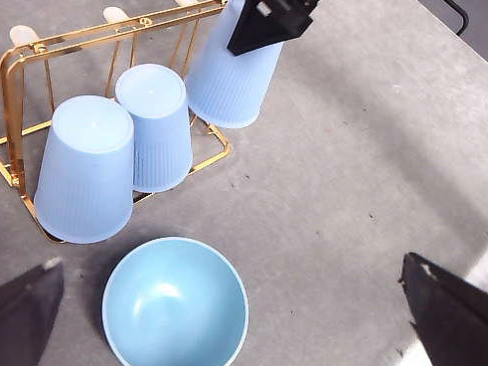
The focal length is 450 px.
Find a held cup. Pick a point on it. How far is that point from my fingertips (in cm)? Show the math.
Where the fingertips would meet: pixel (237, 269), depth ~ 12.3 cm
Held cup: pixel (232, 75), depth ~ 40.9 cm
Ahead = object depth - fingertip depth = 40.9 - 12.3 = 28.6 cm
Right of the fingertips ~ -0.3 cm
Down from the fingertips ~ -10.7 cm
Straight-line distance = sqrt(ahead**2 + right**2 + down**2) = sqrt(28.6**2 + (-0.3)**2 + (-10.7)**2) = 30.5 cm
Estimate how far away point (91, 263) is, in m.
0.428
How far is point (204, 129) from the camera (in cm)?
56.7
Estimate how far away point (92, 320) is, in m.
0.400
